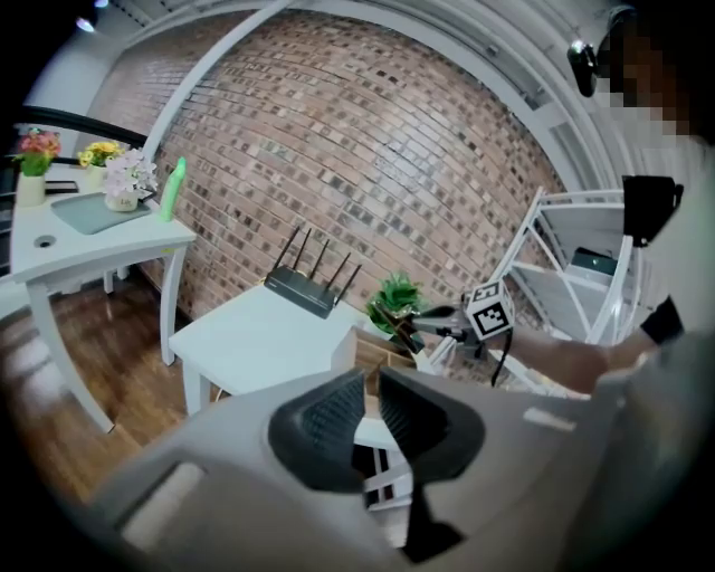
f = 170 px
distance camera the point at <498, 207>
Measure in metres. A rough figure will do. Digits only. -> 0.72
From where this photo was taken, how far away is the point at <332, 269>? Measure in metres. A rough figure will do. Digits only. -> 0.77
Is the point at <502, 333> nearer to the camera than the point at <470, 219>, or the other way round? -> point at <502, 333>
I'm wondering how far the point at <423, 244> is from the point at <249, 316>. Measure in metres. A rough figure will do. Digits only. -> 0.74
How far from the camera would you say the point at <231, 294> is? Measure in metres. A rough figure will do. Digits only. -> 0.77
